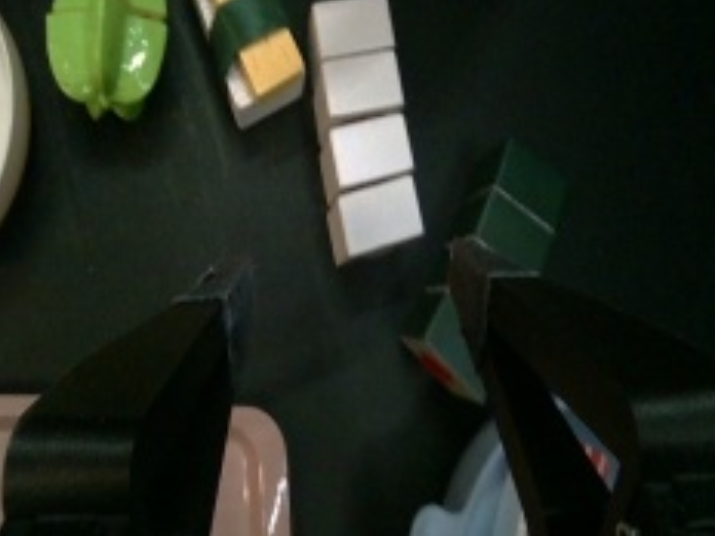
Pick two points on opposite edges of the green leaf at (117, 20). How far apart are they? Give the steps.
Physical size ≈ 4.8 cm
Edges: (47, 20), (164, 20)
Size in pixels = 164 − 47 = 117 px
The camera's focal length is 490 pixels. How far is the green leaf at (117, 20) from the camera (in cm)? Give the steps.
Distance = focal length × physical size ÷ size in pixels = 490 × 4.8 ÷ 117 = 20.1 cm
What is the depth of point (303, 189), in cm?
24.2
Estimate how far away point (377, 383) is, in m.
0.233
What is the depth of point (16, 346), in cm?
21.1
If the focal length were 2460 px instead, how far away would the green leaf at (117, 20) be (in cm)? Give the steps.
Distance = focal length × physical size ÷ size in pixels = 2460 × 4.8 ÷ 117 = 100.9 cm
